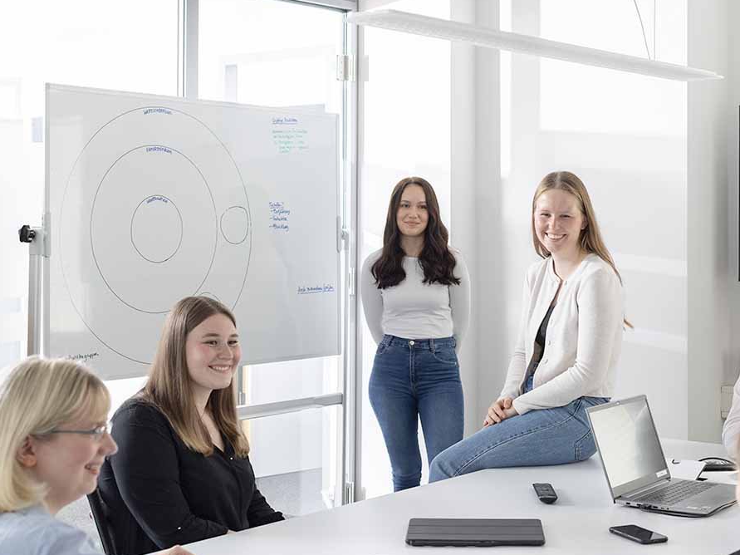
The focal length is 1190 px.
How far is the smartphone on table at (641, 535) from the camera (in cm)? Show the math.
Edge pixels: (612, 526), (664, 543)
Physical span ≈ 12.0 cm
Apparent span = √((664 - 612)² + (543 - 526)²) = 55 px
Distance = focal length × physical span / apparent span = 1190 × 12.0 / 55 = 259.6 cm
